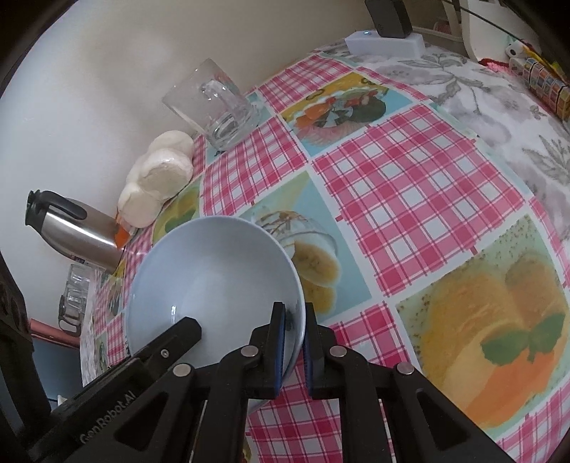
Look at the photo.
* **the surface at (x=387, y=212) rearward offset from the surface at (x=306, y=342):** 1.6 inches.
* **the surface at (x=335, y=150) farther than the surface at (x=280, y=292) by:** 1.6 inches.
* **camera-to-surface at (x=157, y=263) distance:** 5.2 inches.
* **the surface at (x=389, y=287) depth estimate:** 4.5 inches.
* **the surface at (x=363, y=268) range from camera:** 5.0 inches.
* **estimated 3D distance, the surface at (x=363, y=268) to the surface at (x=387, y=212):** 1.6 inches.
